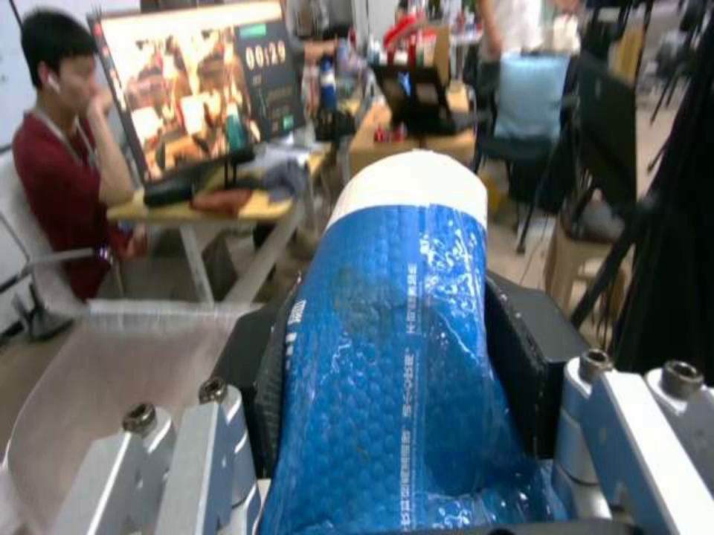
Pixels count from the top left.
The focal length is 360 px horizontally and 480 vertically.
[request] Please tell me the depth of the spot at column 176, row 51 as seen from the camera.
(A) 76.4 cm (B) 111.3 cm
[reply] B
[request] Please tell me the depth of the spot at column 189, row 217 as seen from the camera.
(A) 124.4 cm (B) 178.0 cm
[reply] A
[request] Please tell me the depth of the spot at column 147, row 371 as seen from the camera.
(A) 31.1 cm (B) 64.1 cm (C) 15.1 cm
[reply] A
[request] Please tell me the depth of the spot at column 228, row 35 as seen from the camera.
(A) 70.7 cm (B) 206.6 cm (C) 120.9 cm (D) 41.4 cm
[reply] C
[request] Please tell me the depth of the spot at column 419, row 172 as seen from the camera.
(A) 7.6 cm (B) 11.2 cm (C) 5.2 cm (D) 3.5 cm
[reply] B
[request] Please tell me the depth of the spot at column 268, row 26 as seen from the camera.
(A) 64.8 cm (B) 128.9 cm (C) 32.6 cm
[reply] B
